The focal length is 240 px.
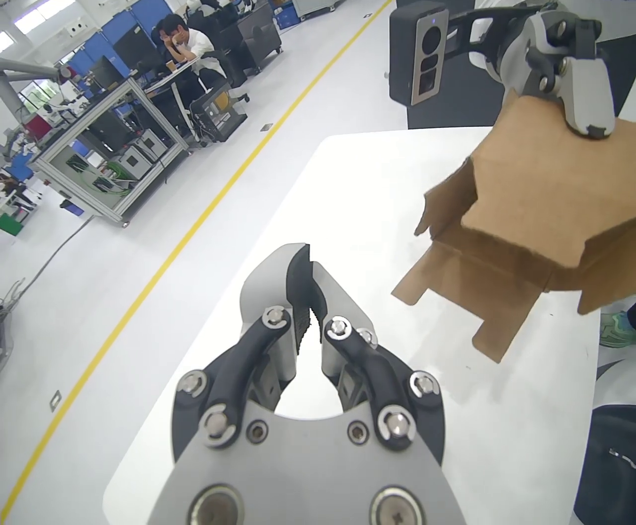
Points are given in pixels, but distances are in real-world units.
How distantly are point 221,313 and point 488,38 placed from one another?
1.812 feet

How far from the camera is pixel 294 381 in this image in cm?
37.1

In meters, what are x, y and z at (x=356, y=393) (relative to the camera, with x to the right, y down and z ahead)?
(0.015, 0.041, 0.076)

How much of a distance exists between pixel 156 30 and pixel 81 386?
3.275 metres

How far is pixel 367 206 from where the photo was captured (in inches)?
19.57

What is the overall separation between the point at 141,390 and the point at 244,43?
4233 millimetres

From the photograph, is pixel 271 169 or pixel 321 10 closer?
pixel 271 169

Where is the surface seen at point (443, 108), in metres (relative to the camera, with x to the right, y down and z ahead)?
(0.534, -0.629, 0.917)

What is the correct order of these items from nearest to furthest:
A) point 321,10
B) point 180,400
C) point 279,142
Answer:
1. point 180,400
2. point 279,142
3. point 321,10

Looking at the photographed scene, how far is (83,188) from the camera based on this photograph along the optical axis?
6.806ft

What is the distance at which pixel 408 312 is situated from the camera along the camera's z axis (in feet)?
1.183

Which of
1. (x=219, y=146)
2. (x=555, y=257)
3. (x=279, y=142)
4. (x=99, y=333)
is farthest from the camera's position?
(x=219, y=146)

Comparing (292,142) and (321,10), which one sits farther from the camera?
(321,10)

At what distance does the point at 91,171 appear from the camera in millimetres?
2126

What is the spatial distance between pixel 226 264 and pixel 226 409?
1.584 meters

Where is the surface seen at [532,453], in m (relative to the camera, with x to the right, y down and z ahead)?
(0.243, 0.206, 0.231)

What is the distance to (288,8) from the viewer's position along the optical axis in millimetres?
4102

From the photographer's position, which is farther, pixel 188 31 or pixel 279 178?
pixel 188 31

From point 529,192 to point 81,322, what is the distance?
270.2cm

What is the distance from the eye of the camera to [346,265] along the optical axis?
44.4cm

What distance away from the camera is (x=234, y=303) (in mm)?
499

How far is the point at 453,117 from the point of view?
0.926 meters

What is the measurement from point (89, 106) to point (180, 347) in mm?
2375
